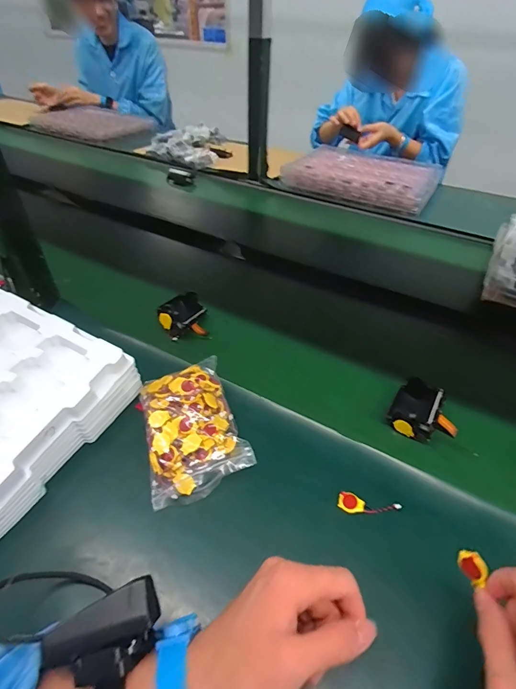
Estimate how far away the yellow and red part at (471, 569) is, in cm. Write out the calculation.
Endpoints: (459, 550), (485, 585)
Real span ≈ 3.3 cm
Span in pixels = √((485 - 459)² + (585 - 550)²) = 44 px
Focal length ≈ 380 px
Distance from the camera = focal length · real span / span in pixels = 380 · 3.3 / 44 = 28.5 cm
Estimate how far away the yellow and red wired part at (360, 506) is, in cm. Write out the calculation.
Endpoints: (338, 495), (401, 509)
Real span ≈ 6.7 cm
Span in pixels = √((401 - 338)² + (509 - 495)²) = 65 px
Distance from the camera = focal length · real span / span in pixels = 380 · 6.7 / 65 = 39.2 cm
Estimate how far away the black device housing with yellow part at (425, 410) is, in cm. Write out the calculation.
Endpoints: (386, 421), (450, 421)
Real span ≈ 7.9 cm
Span in pixels = 450 - 386 = 64 px
Distance from the camera = focal length · real span / span in pixels = 380 · 7.9 / 64 = 46.9 cm
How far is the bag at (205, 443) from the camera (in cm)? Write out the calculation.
Endpoints: (158, 378), (205, 497)
Real span ≈ 14.9 cm
Span in pixels = √((205 - 158)² + (497 - 378)²) = 128 px
Distance from the camera = focal length · real span / span in pixels = 380 · 14.9 / 128 = 44.2 cm
